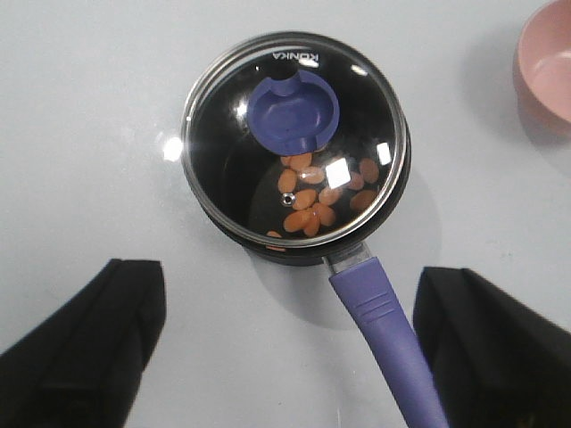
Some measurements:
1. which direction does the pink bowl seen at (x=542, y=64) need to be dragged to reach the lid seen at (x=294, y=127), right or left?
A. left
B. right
A. left
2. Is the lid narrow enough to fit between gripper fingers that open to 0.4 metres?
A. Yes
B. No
A. Yes
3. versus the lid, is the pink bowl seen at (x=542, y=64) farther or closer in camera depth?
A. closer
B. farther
B. farther
